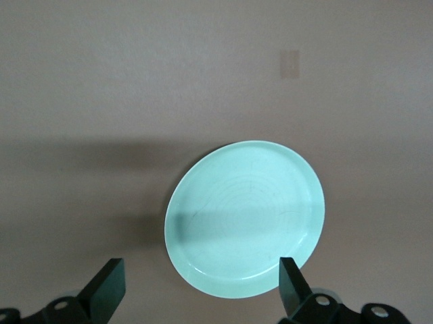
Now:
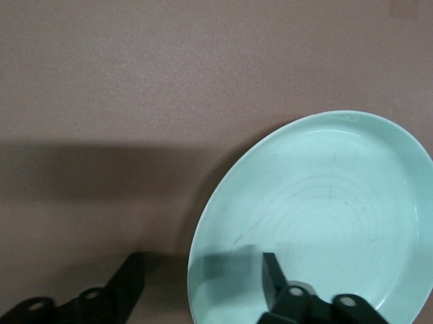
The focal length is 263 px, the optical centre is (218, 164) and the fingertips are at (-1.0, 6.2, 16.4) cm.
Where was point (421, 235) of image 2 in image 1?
[313, 209]
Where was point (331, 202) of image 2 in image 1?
[252, 190]
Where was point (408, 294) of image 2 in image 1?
[307, 244]
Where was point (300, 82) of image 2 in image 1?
[229, 121]
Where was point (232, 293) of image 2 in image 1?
[192, 241]
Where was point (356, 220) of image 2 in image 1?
[270, 201]
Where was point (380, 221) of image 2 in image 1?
[286, 201]
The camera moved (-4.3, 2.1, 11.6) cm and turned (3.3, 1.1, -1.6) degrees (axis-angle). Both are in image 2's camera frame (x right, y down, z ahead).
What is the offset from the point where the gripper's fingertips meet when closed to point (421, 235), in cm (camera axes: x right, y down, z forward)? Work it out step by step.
In image 1: (313, 209)
Lens distortion: small
With the camera's turn undone = (313, 209) rotated by (-3.3, -1.1, 1.6) degrees = (307, 227)
Disparity in x = 307 − 421 = -114 px
Pixels from centre = 307 − 218 = 89 px
Depth = (focal length × move right − pixels from centre × move ahead) ÷ disparity = (263 × (-4.3) − 89 × 11.6) ÷ (-114) = (-1130.9 − 1032.4) ÷ (-114) = -2163.3 ÷ (-114) = 19.0 cm
Right of the camera = (x − centre x) × depth ÷ focal length = (421 − 218) × 19.0 ÷ 263 = 14.7 cm
Down from the camera = (y − centre y) × depth ÷ focal length = (235 − 164) × 19.0 ÷ 263 = 5.1 cm
From the fingertips = (right, down, depth) − fingertips = (14.7, 5.1, 19.0) − (-1.0, 6.2, 16.4) = (15.7, -1.1, 2.6) cm
Between the fingers? no
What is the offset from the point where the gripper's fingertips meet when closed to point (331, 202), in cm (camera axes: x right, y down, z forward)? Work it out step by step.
In image 1: (252, 190)
Lens distortion: small
With the camera's turn undone = (252, 190) rotated by (-3.3, -1.1, 1.6) degrees = (246, 206)
Disparity in x = 246 − 331 = -85 px
Pixels from centre = 246 − 218 = 28 px
Depth = (focal length × move right − pixels from centre × move ahead) ÷ disparity = (263 × (-4.3) − 28 × 11.6) ÷ (-85) = (-1130.9 − 324.8) ÷ (-85) = -1455.7 ÷ (-85) = 17.1 cm
Right of the camera = (x − centre x) × depth ÷ focal length = (331 − 218) × 17.1 ÷ 263 = 7.3 cm
Down from the camera = (y − centre y) × depth ÷ focal length = (202 − 164) × 17.1 ÷ 263 = 2.5 cm
From the fingertips = (right, down, depth) − fingertips = (7.3, 2.5, 17.1) − (-1.0, 6.2, 16.4) = (8.3, -3.7, 0.7) cm
Between the fingers? no
